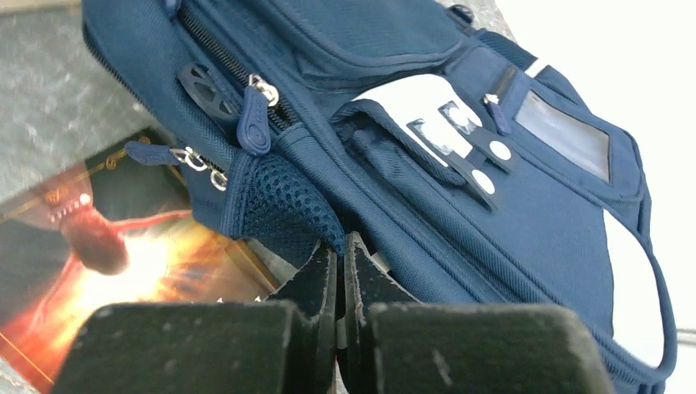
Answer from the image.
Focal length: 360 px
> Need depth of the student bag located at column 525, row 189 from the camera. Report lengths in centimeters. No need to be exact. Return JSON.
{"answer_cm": 20}
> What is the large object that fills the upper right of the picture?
A backpack
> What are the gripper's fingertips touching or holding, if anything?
The edge of the blue fabric
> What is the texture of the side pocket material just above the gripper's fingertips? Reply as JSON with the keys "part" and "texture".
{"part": "side pocket", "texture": "mesh"}
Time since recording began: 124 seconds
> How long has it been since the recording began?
It has been 124 seconds since the recording began.
